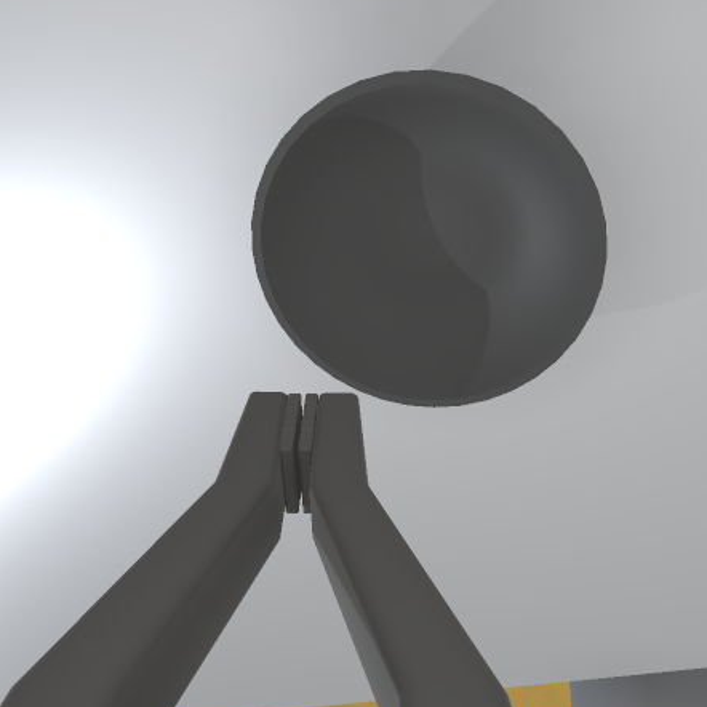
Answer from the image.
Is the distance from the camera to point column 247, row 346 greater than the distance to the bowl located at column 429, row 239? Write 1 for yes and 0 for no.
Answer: 1
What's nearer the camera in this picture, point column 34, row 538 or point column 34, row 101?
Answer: point column 34, row 101
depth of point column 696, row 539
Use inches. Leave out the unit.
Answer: 8.9
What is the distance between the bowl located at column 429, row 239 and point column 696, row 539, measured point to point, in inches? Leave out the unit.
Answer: 6.5
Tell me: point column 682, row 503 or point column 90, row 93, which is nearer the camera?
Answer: point column 90, row 93
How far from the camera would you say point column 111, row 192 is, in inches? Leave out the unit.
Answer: 8.1
